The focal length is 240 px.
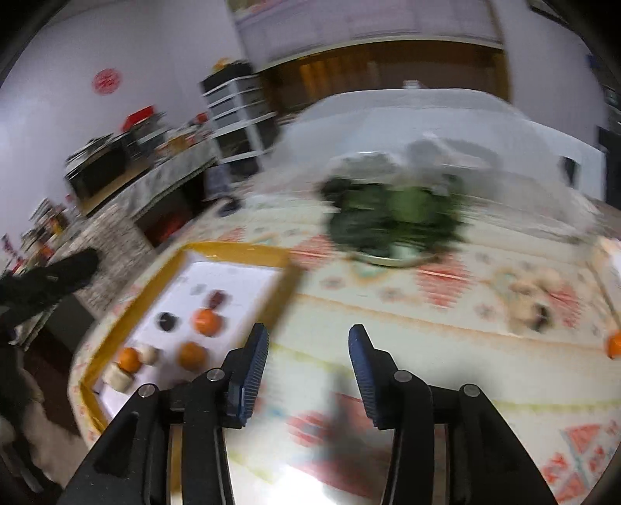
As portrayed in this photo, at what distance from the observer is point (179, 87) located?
1.392m

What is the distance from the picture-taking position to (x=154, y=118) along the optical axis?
1213mm

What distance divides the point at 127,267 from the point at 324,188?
36.38 inches

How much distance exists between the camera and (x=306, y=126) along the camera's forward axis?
0.438 metres

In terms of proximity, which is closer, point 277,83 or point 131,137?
point 131,137

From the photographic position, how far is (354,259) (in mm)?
308

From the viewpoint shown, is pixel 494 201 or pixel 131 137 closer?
pixel 494 201

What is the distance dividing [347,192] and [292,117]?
1382mm

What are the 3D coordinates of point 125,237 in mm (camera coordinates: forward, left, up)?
(797, 776, 134)

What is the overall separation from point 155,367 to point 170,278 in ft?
0.541

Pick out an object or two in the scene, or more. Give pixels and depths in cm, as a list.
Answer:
- smooth printed tablecloth [446,330]: 19.9 cm

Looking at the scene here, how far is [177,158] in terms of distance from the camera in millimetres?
1206

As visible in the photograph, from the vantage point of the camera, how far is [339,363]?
0.208 m

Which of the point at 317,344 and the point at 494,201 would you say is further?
the point at 494,201

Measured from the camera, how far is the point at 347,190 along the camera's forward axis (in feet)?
1.026

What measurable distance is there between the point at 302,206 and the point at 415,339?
13.03 inches

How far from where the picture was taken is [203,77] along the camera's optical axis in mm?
1276

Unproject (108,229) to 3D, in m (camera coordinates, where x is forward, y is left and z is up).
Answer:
(0.725, 0.824, 0.160)
